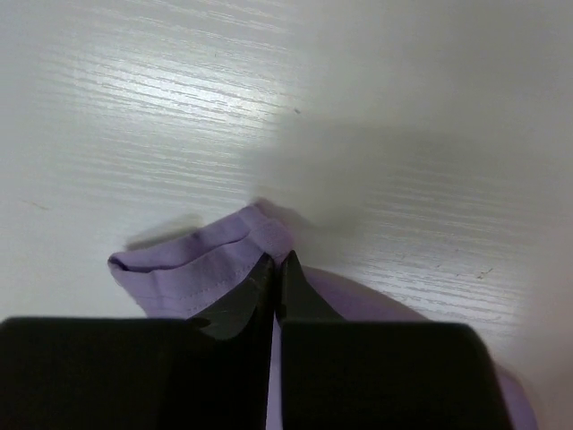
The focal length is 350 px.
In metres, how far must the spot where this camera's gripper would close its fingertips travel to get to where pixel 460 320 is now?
0.09

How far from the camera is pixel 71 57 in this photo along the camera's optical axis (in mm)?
124

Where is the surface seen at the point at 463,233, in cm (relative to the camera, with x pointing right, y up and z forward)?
(6.8, -0.8, 14.1)

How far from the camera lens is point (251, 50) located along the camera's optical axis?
0.12 metres

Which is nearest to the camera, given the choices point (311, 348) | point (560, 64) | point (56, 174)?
point (311, 348)

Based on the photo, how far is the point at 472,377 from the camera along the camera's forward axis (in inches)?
1.20

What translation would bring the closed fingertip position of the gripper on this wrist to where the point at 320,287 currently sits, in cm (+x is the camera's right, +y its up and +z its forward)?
(1.7, -1.3, 0.2)

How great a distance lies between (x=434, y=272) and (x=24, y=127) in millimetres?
174

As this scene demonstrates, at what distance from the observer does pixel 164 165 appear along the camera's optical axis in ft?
0.45

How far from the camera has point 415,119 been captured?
4.95 inches

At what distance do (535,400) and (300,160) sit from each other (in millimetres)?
166

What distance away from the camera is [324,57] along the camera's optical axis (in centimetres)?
12.0

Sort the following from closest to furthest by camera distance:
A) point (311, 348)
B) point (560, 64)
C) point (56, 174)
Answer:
point (311, 348)
point (560, 64)
point (56, 174)

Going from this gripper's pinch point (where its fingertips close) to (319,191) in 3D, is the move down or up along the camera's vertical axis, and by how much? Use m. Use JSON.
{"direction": "up", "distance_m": 0.027}

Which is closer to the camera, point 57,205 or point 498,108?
point 498,108

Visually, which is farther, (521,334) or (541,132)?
(521,334)

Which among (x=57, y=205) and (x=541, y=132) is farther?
(x=57, y=205)

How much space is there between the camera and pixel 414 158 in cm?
13.1

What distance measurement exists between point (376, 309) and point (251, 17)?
0.412 ft

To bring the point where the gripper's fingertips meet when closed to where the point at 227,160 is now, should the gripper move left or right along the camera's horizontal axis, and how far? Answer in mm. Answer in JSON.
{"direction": "left", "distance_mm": 20}

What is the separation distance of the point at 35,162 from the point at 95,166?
0.082 ft

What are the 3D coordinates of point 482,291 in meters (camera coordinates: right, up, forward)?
(0.080, -0.034, 0.150)

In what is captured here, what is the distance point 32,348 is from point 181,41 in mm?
115

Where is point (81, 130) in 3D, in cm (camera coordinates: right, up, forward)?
(-8.2, 3.2, 13.4)

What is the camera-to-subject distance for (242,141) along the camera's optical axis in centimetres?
13.2

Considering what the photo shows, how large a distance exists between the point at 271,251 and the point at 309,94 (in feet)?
0.20

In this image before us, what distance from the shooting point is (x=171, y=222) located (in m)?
0.15
